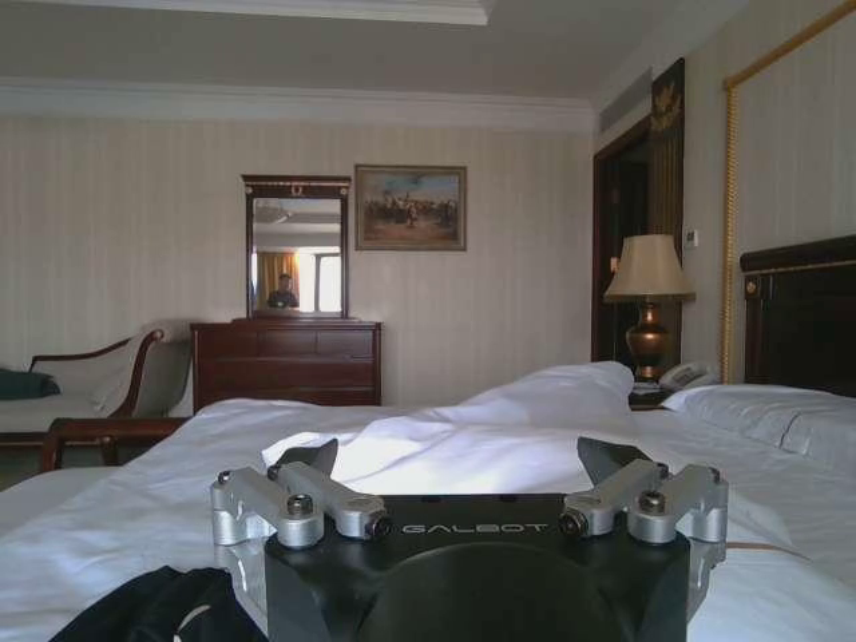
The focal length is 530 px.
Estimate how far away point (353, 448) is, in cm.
51.3
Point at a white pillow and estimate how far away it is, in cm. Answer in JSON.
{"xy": [804, 421], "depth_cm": 139.4}
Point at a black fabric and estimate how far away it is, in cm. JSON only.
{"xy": [165, 605], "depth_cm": 51.1}
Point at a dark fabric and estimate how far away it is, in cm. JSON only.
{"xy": [46, 387], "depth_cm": 330.9}
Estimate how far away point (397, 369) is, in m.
3.745
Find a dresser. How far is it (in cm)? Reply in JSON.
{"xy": [323, 361], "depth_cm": 323.5}
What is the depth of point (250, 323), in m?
3.193
